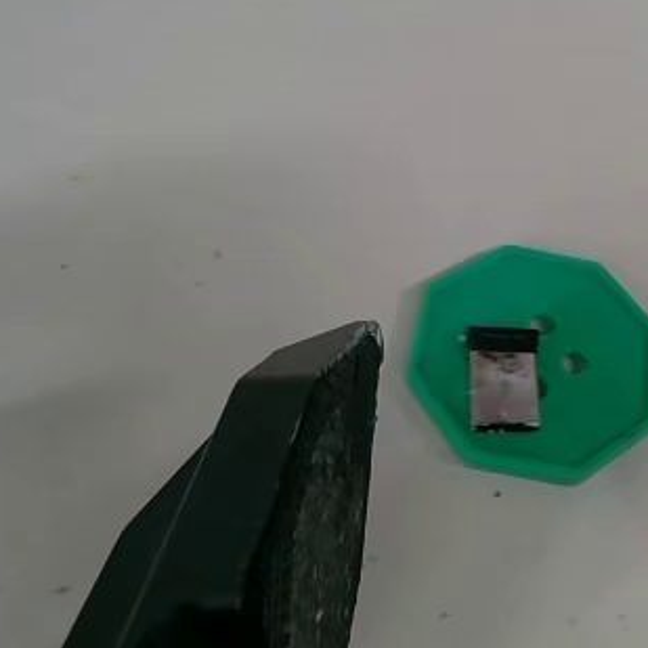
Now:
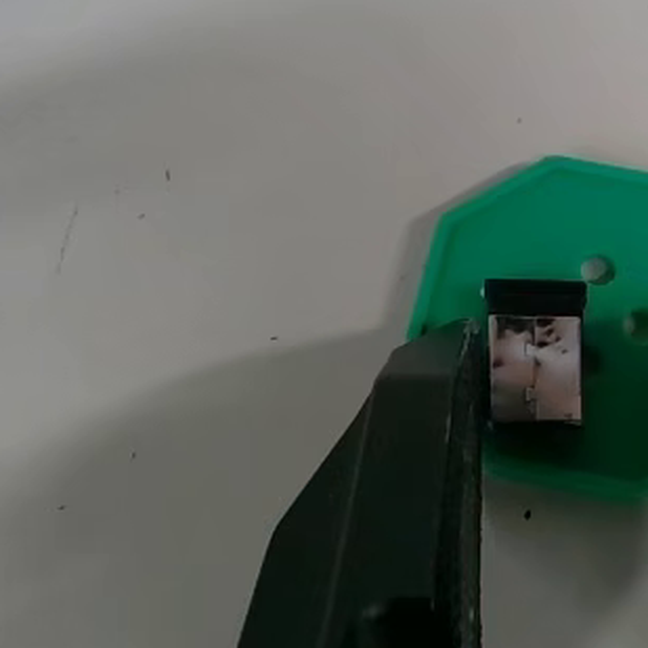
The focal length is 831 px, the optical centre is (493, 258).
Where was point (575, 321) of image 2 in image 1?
[531, 356]
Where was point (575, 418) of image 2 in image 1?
[536, 422]
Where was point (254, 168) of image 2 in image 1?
[283, 249]
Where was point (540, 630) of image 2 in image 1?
[511, 574]
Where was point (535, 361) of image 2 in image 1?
[505, 382]
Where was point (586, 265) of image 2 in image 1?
[535, 321]
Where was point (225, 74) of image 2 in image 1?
[257, 179]
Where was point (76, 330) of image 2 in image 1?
[149, 365]
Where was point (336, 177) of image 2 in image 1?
[347, 256]
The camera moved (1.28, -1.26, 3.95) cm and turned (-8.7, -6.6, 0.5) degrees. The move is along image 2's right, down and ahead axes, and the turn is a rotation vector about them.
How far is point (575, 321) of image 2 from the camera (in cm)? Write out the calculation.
Match in image 1: (531, 356)
Lens distortion: small
Corrected for the turn = (531, 356) rotated by (8.7, 6.6, -0.5) degrees = (628, 229)
Parallax in y = 229 - 321 = -92 px
Pixels from centre = 229 - 258 = -29 px
Depth = (focal length · move down - pixels from centre · move ahead) / parallax = (831 · (-1.26) - (-29) · 3.95) / (-92) = (-1047.06 - (-114.55)) / (-92) = -932.51 / (-92) = 10.1 cm
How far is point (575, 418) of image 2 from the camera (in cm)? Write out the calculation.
Match in image 1: (536, 422)
Lens distortion: small
Corrected for the turn = (536, 422) rotated by (8.7, 6.6, -0.5) degrees = (632, 294)
Parallax in y = 294 - 418 = -124 px
Pixels from centre = 294 - 258 = 36 px
Depth = (focal length · move down - pixels from centre · move ahead) / parallax = (831 · (-1.26) - 36 · 3.95) / (-124) = (-1047.06 - 142.2) / (-124) = -1189.26 / (-124) = 9.6 cm
